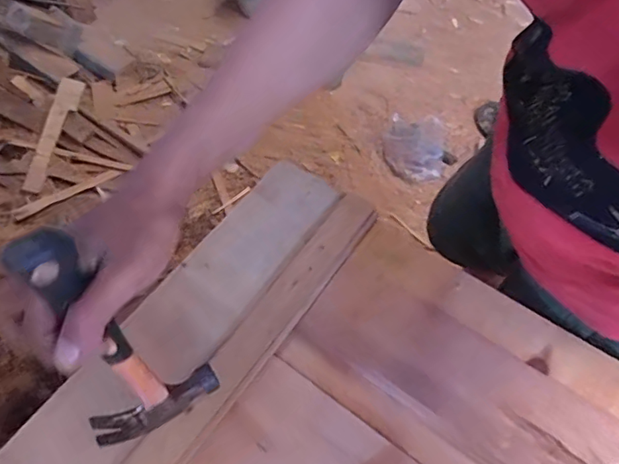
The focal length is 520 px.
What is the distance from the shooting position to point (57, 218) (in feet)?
4.970

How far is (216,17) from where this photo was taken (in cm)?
245.3

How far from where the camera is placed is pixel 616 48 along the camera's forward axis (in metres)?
0.248

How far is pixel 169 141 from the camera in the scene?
312mm

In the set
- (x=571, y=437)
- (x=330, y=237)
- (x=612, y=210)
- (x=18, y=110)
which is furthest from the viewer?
(x=18, y=110)

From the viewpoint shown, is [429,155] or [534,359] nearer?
[534,359]

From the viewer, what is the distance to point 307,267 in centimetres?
56.9

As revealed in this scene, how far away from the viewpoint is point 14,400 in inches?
33.61

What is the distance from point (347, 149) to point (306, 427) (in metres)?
1.434

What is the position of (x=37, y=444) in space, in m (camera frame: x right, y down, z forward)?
(-0.245, 0.191, 0.448)

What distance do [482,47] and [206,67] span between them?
1.177 metres

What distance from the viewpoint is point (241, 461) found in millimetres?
480

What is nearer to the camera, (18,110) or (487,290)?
(487,290)

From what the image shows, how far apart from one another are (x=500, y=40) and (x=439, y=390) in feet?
6.933

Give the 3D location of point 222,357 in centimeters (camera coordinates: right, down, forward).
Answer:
(-8.9, 12.4, 51.4)

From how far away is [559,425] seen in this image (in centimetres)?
52.2

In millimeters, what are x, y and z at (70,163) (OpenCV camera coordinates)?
(-832, -238, 1691)

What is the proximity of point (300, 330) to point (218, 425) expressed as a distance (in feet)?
0.412

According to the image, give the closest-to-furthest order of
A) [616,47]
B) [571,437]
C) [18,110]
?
[616,47], [571,437], [18,110]

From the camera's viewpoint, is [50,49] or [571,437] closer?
[571,437]

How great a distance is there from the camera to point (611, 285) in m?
0.494

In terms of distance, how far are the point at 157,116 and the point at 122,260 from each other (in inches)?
71.06

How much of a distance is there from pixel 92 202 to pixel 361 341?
4.333 ft
